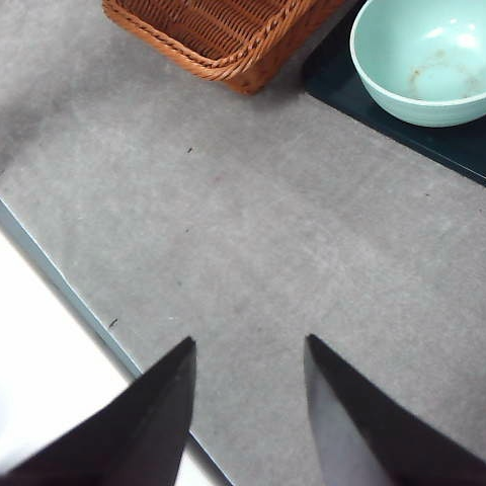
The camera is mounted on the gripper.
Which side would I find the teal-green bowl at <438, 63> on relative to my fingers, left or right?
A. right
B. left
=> A
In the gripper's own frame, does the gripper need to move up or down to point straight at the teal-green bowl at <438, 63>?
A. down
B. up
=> B
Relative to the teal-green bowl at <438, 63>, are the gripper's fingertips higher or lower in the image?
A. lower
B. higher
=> A
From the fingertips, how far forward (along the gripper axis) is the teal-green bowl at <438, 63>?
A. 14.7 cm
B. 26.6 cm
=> B
